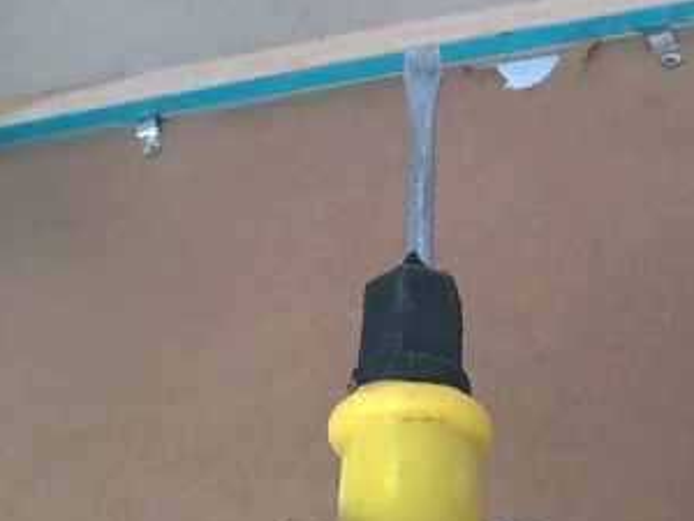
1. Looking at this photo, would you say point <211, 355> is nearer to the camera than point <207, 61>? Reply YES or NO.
YES
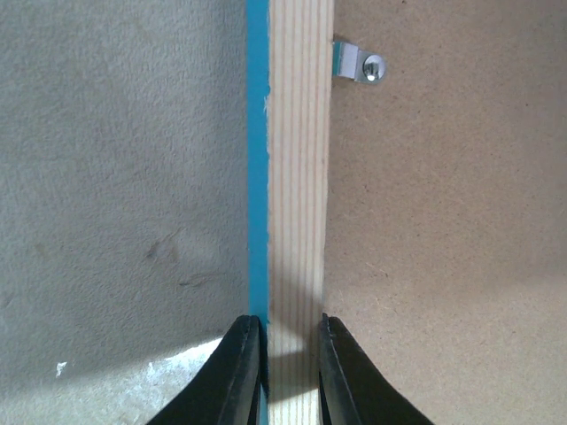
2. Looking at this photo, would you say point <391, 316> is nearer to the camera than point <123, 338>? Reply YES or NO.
NO
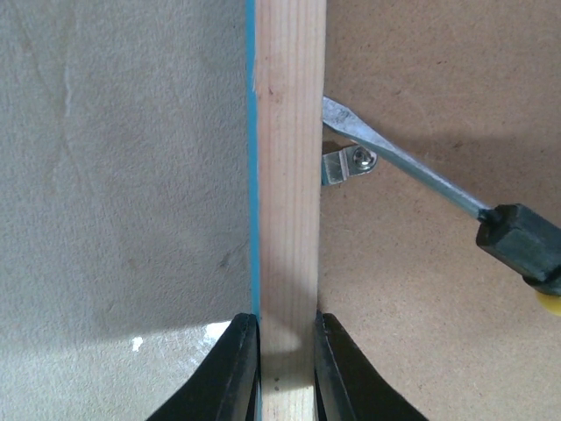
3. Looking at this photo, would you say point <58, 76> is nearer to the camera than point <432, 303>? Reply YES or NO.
YES
